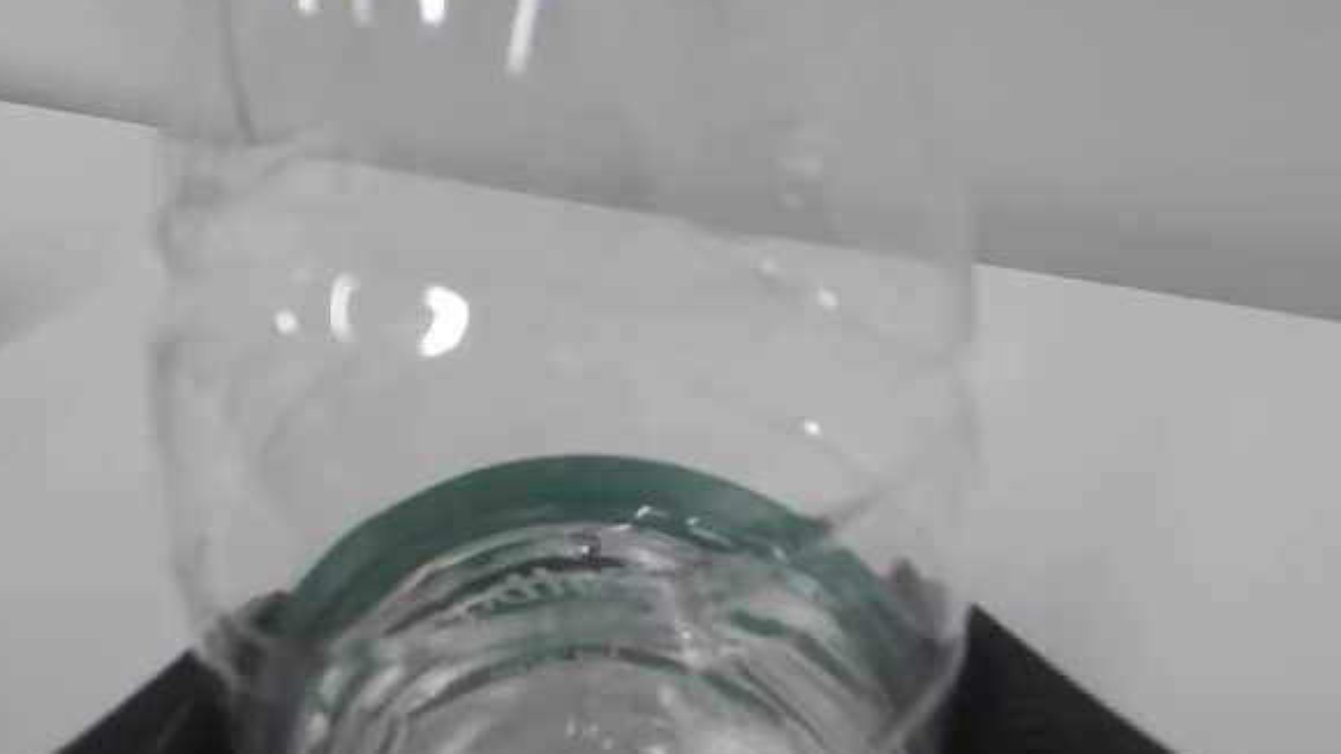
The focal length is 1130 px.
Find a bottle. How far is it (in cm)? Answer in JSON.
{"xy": [562, 320], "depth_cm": 31.5}
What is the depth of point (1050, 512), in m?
0.221
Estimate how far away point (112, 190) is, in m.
0.423
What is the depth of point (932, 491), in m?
0.235
